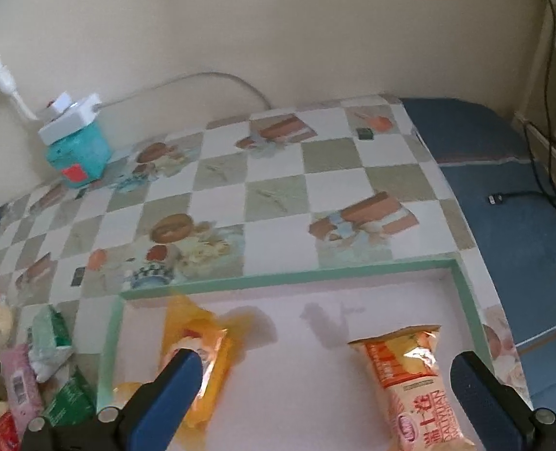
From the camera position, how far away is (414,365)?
15.4 centimetres

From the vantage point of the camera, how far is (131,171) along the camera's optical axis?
407 mm

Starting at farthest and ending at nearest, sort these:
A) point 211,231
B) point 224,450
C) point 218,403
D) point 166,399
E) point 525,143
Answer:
point 525,143
point 211,231
point 218,403
point 224,450
point 166,399

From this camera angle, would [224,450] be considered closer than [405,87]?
Yes

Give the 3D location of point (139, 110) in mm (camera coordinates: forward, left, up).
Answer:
(416, 224, 186)

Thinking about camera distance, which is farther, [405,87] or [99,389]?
[405,87]

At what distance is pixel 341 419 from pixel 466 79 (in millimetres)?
520

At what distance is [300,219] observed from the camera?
0.292m

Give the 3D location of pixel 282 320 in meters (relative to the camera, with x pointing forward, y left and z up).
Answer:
(0.229, -0.003, -0.075)

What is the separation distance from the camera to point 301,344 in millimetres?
214

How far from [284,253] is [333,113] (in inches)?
9.33

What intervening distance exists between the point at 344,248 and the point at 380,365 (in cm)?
12.2

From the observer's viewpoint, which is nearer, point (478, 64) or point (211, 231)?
point (211, 231)

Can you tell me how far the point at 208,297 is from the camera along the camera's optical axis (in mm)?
243

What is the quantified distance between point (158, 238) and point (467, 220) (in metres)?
0.327

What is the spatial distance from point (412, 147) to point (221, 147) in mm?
249

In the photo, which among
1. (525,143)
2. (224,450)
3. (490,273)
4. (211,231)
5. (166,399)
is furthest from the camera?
(525,143)

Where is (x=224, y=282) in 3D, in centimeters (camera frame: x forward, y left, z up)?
(23.1, 4.3, -4.4)

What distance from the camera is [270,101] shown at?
43.6cm

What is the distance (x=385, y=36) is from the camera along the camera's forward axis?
0.351m

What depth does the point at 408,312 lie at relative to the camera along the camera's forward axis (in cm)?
21.3

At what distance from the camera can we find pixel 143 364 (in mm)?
221

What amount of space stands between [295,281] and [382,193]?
0.463 feet
